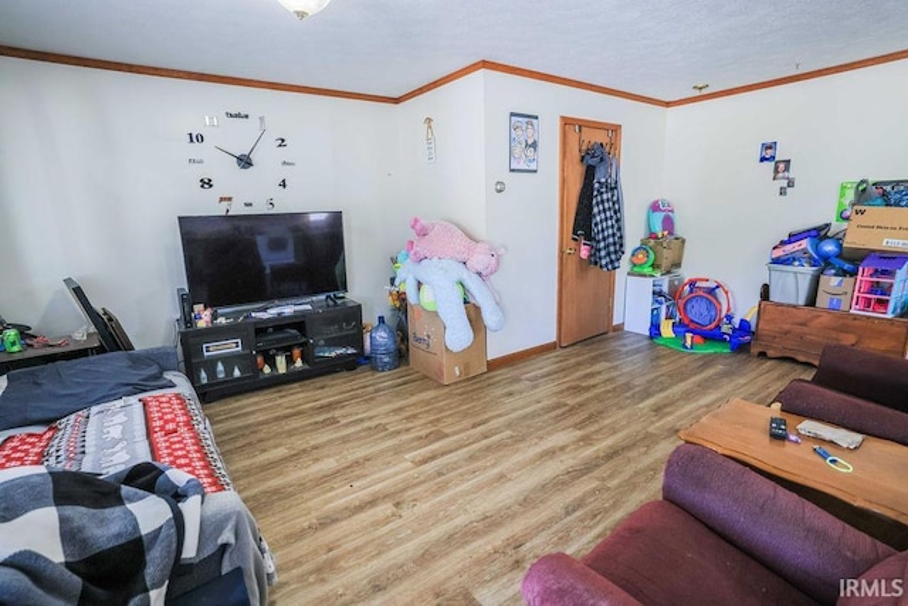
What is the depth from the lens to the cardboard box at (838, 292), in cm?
353.9
